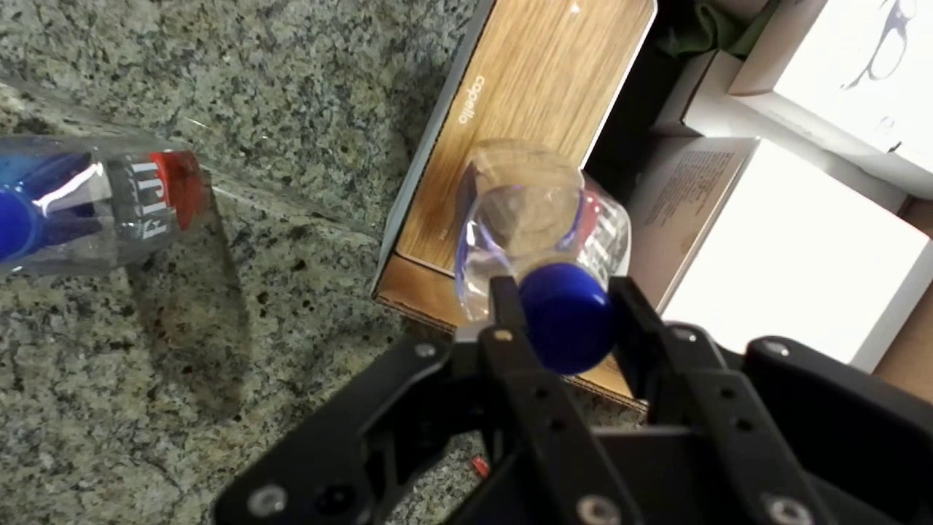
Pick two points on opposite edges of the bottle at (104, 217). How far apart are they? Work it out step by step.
Real size ~ 6.4 cm
Edge pixels: (104, 138), (104, 273)
Apparent size = 273 - 138 = 135 px
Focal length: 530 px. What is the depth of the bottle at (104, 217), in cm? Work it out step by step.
Depth = focal length * real size / apparent size = 530 * 6.4 / 135 = 25.1 cm
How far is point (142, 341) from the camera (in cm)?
37.5
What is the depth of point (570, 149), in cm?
33.4
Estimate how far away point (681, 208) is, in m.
0.330
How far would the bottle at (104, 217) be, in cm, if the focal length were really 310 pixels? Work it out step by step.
Depth = focal length * real size / apparent size = 310 * 6.4 / 135 = 14.7 cm
